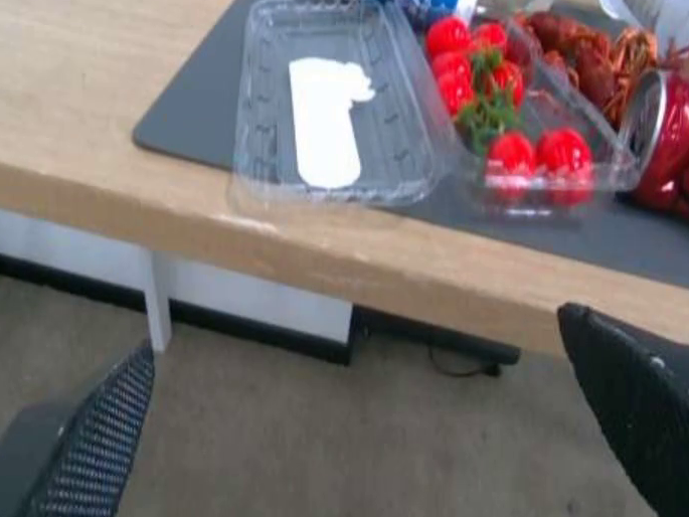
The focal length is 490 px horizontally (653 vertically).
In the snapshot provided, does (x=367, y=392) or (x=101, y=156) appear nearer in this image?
(x=101, y=156)

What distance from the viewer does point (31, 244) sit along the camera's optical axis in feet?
3.690

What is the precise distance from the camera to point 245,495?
0.919 meters

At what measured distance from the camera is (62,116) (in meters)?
0.261

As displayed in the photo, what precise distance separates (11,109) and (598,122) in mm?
323

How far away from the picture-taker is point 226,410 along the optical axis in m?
1.034

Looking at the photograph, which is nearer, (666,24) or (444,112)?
(444,112)

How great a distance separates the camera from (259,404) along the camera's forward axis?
1060 millimetres

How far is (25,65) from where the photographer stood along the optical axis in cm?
29.3

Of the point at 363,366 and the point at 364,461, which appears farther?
the point at 363,366

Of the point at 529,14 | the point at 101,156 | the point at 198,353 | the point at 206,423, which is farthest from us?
the point at 198,353

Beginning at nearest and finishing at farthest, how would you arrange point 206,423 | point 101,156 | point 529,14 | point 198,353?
1. point 101,156
2. point 529,14
3. point 206,423
4. point 198,353

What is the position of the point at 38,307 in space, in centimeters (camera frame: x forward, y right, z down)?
(112.9, -74.1, 8.9)

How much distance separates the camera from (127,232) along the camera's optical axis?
0.232m

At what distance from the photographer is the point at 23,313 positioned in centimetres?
110.8

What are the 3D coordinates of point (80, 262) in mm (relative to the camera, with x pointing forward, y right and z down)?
(1137, -636, 8)

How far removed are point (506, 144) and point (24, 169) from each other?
0.239 metres

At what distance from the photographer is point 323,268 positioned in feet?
0.749

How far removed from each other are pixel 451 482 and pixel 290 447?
0.345 meters

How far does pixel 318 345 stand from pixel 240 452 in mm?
279

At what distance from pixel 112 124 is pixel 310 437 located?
2.768 ft

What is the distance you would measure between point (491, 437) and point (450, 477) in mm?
150

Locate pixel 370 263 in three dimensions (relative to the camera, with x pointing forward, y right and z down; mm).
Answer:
(224, 12, 2)
